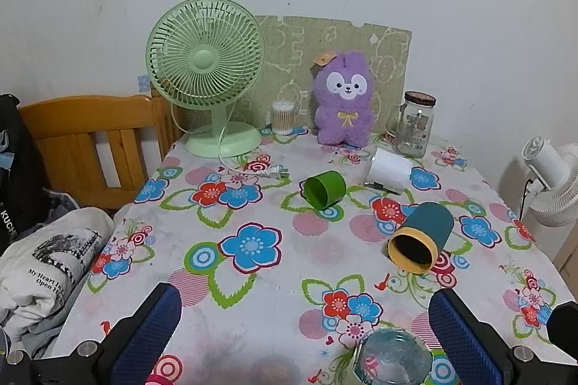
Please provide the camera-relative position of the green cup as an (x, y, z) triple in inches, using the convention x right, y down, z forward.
(1.3, -0.6, 19.2)
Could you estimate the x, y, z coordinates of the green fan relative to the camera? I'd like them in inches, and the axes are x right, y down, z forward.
(-6.4, -10.2, 17.3)
